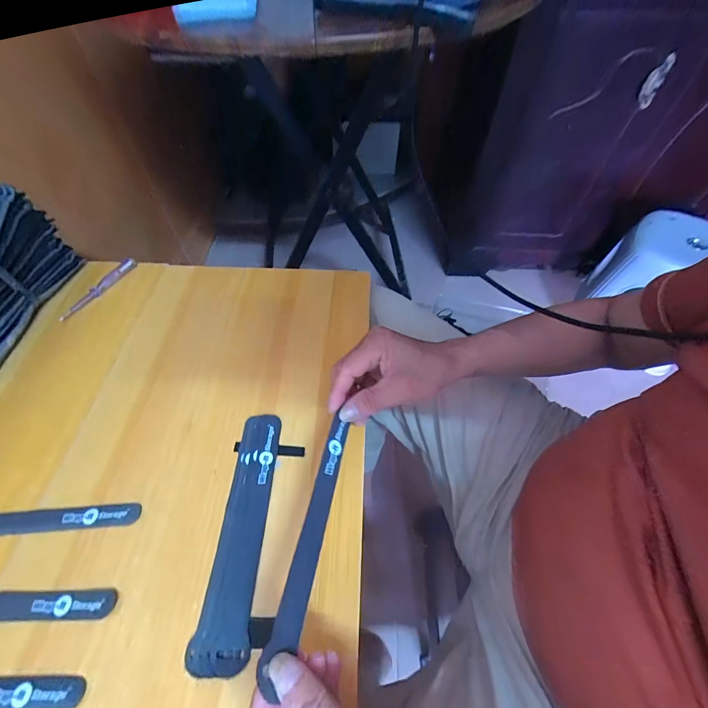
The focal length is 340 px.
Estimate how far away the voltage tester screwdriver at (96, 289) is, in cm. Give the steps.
Edges: (60, 320), (134, 260)
Real span parallel to the image plane ≈ 13.0 cm
Apparent span = √((134 - 60)² + (320 - 260)²) = 95 px
Depth = focal length · real span / apparent span = 340 · 13.0 / 95 = 46.5 cm
